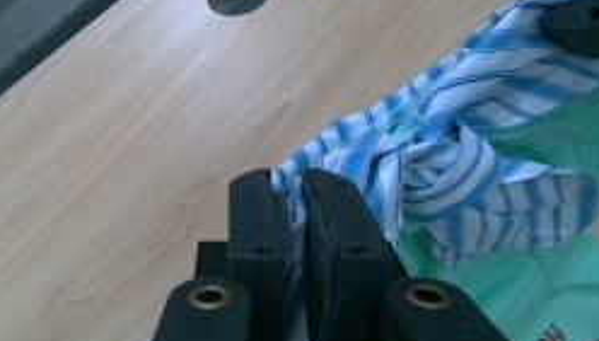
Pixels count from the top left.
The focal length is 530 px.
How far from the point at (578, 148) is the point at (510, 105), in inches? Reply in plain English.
distance from the point at (510, 105) to the point at (578, 148) is roughly 1.3 inches
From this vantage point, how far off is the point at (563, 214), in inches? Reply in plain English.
From the viewpoint of this photo, the point at (563, 214) is 5.8 inches away.
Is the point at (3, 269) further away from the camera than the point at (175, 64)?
No
